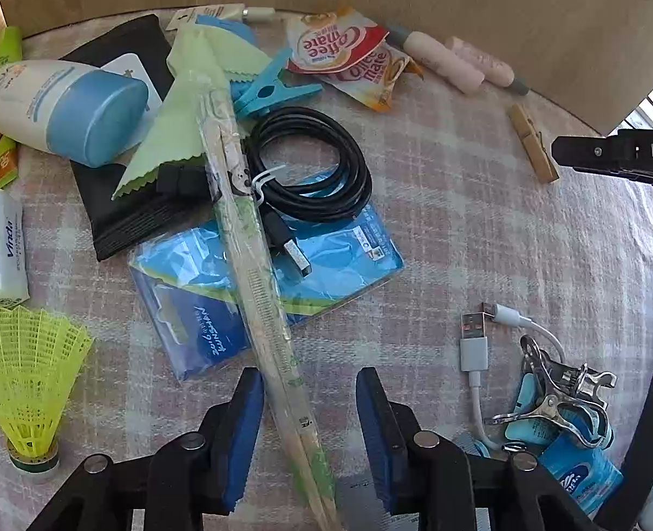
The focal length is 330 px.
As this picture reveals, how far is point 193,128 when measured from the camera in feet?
0.33

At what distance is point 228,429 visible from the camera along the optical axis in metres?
0.08

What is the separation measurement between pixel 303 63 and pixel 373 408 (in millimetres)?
151

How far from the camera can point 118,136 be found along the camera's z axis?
3.95 inches

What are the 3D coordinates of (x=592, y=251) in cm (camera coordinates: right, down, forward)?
(17.9, -1.3, 17.0)

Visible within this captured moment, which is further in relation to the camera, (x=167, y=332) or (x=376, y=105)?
(x=376, y=105)

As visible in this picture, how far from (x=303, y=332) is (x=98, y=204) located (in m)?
0.10

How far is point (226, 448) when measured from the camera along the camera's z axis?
0.07 metres

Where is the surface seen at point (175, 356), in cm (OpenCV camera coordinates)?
(-5.4, 3.2, 10.6)

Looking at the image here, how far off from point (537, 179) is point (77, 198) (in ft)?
0.80

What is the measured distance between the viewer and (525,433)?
0.12 meters

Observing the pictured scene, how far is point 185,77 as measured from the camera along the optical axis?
0.10 meters

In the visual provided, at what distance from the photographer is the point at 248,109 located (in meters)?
0.11

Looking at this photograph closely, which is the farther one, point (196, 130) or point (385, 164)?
point (385, 164)

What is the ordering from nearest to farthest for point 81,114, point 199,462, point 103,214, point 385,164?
point 199,462 → point 81,114 → point 103,214 → point 385,164

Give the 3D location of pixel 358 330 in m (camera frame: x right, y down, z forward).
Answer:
(0.013, 0.025, 0.126)

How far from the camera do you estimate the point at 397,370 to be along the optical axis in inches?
4.97

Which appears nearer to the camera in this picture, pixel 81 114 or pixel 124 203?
pixel 81 114

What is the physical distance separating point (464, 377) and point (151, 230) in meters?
0.14

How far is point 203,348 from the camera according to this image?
10.9cm

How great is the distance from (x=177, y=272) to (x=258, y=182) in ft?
0.14

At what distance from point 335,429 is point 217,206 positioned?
9.1cm

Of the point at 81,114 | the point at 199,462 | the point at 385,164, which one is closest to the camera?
the point at 199,462
